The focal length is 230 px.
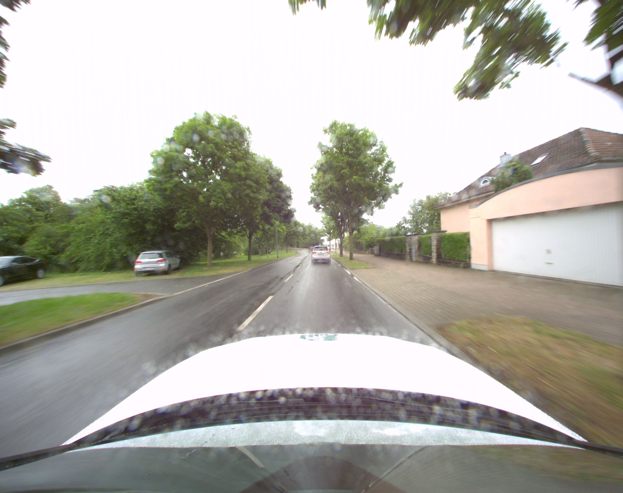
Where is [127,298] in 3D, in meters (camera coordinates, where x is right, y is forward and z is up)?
(-5.36, 6.63, -1.50)

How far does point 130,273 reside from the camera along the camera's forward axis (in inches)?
619

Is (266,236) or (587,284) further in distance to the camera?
(266,236)

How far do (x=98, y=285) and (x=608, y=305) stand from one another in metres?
17.9

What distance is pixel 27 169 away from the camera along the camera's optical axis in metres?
4.81

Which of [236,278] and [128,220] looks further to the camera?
[128,220]

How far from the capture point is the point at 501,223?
10.3 metres

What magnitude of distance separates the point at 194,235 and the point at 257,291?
13.2 meters

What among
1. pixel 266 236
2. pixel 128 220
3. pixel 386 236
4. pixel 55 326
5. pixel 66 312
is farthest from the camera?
pixel 266 236

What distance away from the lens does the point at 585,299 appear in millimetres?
5133

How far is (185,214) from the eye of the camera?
1549 cm

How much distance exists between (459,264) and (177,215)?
739 inches

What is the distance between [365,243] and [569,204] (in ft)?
88.7

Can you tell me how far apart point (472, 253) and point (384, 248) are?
14916mm

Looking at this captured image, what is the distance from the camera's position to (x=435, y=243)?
577 inches

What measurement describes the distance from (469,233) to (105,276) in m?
21.1

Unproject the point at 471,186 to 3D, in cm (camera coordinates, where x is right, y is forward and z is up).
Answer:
(1490, 2235, 552)

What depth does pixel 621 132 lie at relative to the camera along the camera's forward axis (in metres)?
2.17

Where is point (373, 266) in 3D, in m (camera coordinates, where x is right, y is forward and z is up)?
(3.71, 15.03, -1.36)

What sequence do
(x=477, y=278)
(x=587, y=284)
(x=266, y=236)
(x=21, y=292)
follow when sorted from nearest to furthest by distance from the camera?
(x=587, y=284)
(x=477, y=278)
(x=21, y=292)
(x=266, y=236)

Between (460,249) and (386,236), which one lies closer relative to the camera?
(460,249)

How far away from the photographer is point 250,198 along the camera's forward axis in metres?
15.9

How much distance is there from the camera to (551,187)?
797cm
